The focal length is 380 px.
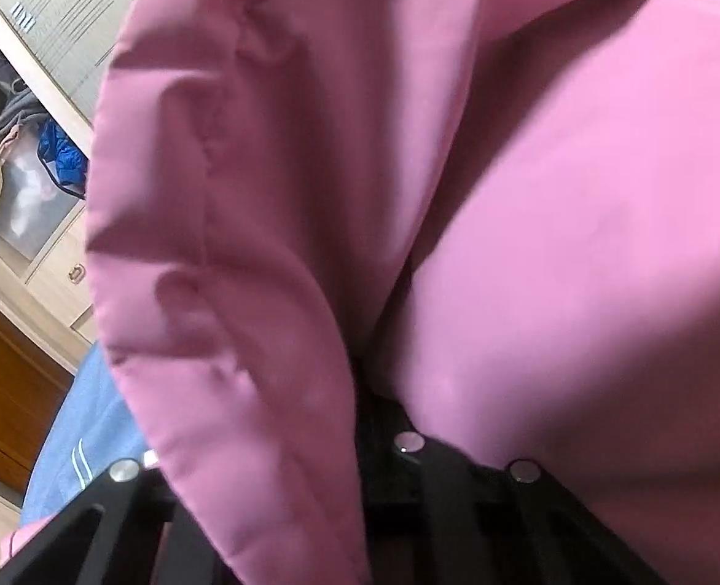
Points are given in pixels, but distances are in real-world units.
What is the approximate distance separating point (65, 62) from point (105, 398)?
0.650 metres

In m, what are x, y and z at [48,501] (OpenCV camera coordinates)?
(-0.312, 0.225, 0.242)

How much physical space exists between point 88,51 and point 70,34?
0.064 metres

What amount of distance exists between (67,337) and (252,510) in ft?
3.860

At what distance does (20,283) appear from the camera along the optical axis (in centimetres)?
75.8

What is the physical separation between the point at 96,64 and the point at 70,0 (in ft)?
0.535

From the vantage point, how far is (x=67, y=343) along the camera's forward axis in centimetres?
86.1

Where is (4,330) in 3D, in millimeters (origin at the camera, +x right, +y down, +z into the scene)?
(-1731, 224, 1227)

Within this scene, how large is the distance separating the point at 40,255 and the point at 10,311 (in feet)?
0.637

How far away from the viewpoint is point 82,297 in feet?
2.721

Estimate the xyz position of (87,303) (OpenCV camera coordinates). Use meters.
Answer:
(-0.746, 0.040, 0.842)

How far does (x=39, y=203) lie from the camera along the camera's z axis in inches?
26.33

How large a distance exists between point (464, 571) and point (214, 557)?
0.042 m

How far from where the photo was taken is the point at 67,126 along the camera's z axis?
1.714ft

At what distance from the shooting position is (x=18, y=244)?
0.719 metres

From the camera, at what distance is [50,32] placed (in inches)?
15.94

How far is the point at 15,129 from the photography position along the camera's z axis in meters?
0.532

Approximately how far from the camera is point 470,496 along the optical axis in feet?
0.222
